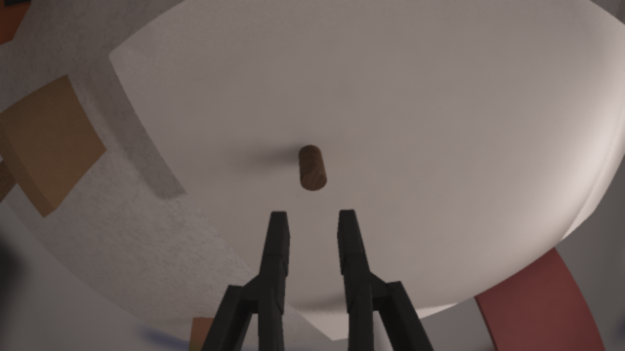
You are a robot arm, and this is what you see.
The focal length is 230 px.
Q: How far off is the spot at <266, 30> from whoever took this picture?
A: 15.1 cm.
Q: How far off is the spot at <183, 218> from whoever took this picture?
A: 130.1 cm.
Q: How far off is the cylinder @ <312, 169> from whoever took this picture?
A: 18.5 cm.
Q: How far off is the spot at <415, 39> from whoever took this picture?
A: 16.0 cm.
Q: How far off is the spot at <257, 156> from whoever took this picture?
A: 22.1 cm.
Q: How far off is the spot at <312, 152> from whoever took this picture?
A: 20.6 cm.
